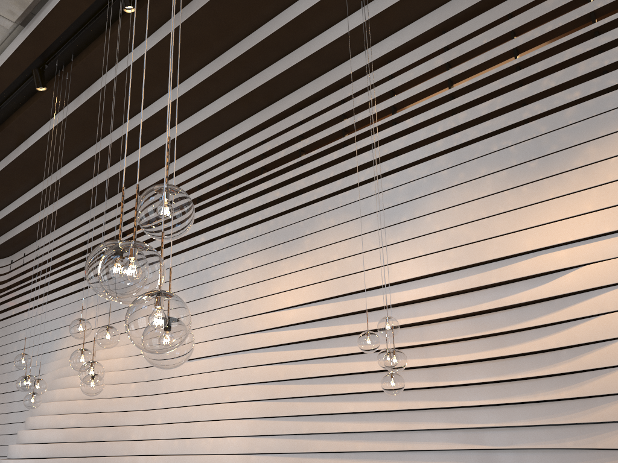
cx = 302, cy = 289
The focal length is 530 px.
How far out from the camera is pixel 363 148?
5265mm

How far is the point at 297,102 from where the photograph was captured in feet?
19.7

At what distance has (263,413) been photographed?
5.54m

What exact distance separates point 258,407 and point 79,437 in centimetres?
269

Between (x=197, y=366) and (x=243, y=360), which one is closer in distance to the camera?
(x=243, y=360)

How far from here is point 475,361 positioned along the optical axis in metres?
4.56

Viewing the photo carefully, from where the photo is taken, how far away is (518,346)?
417cm

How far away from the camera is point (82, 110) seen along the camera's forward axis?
6914 millimetres

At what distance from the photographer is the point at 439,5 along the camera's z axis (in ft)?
16.2

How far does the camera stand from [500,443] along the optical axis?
4.51 metres

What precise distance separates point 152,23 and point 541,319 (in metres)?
4.95

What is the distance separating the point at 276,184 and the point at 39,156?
4.23 metres

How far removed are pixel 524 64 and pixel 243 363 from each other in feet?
12.8

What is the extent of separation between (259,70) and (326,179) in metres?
1.60

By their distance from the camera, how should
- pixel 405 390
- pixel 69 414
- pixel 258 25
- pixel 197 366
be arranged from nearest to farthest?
pixel 405 390
pixel 258 25
pixel 197 366
pixel 69 414

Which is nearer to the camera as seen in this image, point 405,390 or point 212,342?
point 405,390

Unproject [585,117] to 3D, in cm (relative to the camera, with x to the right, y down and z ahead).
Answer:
(209, -127, 392)

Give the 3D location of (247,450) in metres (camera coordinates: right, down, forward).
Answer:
(-0.58, 1.69, 5.56)

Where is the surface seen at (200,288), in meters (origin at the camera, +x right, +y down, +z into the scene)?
(-1.24, -0.01, 6.45)

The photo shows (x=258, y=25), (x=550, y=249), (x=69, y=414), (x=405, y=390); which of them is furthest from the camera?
(x=69, y=414)

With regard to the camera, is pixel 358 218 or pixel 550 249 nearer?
pixel 550 249

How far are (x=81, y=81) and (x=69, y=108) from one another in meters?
0.53

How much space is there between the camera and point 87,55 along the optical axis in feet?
20.4
